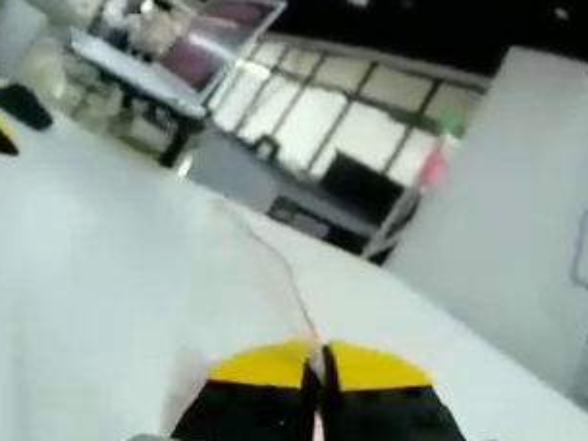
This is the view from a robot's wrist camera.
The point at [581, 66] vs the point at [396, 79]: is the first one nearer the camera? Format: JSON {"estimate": true}
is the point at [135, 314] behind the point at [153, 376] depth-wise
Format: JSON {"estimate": true}
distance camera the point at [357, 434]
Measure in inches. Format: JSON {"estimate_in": 2.8}
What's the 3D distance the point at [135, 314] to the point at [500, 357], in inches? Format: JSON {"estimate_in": 37.4}
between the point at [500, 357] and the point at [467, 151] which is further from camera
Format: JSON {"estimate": "point at [467, 151]"}
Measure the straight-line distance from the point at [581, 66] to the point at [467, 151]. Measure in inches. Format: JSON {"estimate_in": 45.1}
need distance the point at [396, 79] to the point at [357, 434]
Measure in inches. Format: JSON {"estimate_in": 181.3}
